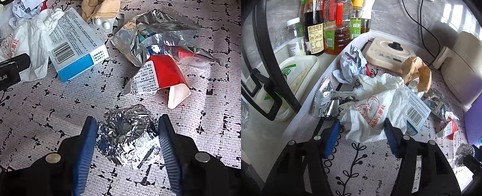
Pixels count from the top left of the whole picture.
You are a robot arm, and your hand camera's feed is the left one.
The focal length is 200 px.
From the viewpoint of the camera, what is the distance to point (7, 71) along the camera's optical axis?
0.157 metres

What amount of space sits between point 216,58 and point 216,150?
0.108 meters

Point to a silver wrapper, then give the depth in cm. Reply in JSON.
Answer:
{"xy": [152, 37], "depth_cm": 20.3}

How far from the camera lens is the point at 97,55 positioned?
0.228 m

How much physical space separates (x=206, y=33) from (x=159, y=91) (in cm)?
10.6

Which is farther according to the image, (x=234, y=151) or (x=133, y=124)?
(x=234, y=151)

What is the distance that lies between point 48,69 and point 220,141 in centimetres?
21.6

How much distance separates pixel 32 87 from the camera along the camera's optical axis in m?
0.240

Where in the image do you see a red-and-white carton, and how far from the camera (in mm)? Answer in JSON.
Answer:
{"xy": [159, 79], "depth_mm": 187}

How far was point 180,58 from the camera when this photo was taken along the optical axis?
22.3 cm

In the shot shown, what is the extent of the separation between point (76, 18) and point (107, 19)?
0.148 ft

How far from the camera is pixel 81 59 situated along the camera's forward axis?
0.724ft

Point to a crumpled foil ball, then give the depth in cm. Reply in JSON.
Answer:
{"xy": [129, 135], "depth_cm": 12.0}

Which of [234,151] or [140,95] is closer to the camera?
[234,151]

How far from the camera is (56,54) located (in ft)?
0.746

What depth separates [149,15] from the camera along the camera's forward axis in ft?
0.771

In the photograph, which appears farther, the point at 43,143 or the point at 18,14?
the point at 18,14

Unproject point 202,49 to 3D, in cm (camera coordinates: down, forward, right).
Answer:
(-5.6, 21.9, 9.7)

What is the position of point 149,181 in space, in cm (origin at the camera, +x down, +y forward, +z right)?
(7.3, 16.6, 2.5)

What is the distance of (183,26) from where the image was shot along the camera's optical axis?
22.2 centimetres
